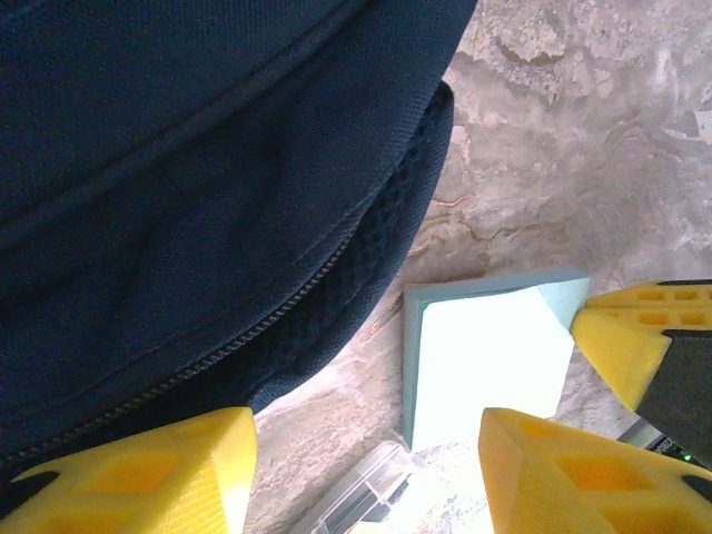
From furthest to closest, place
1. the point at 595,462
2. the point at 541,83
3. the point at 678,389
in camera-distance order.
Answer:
1. the point at 541,83
2. the point at 678,389
3. the point at 595,462

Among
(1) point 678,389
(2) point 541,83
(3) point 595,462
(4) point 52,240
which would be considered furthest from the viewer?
(2) point 541,83

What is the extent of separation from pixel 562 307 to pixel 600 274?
9.2 centimetres

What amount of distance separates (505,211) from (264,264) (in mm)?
136

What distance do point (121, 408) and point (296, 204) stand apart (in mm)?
59

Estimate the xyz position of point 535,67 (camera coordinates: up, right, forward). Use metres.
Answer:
(0.086, 0.078, 0.186)

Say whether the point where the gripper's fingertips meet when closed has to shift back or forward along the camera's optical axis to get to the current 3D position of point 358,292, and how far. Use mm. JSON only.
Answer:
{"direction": "forward", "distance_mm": 28}

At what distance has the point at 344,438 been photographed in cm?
18.8

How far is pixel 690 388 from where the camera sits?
13.6cm

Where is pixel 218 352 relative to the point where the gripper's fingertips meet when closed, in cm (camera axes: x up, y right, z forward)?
(1.5, -3.2, 0.5)

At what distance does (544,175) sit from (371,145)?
13.4 centimetres

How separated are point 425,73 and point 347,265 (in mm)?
53

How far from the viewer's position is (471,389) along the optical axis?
192mm

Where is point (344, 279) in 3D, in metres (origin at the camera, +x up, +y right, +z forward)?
(-0.003, -0.002, 0.119)

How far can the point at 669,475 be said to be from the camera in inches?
2.45

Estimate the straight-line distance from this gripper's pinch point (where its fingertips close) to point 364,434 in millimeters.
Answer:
107

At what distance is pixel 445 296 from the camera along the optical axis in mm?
171

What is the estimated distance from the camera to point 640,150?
240mm

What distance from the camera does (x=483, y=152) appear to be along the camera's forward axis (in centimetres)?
18.5

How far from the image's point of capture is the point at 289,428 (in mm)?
173

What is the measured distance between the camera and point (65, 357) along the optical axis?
9.5cm

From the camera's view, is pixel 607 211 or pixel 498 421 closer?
pixel 498 421

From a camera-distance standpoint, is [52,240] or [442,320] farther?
[442,320]

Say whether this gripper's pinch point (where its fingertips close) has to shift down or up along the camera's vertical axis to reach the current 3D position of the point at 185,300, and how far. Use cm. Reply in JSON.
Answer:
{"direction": "up", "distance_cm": 2.7}

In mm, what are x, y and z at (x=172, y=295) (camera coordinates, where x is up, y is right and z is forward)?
(-6, -41, 100)

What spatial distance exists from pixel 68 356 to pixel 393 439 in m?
0.148

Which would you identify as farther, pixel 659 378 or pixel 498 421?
pixel 659 378
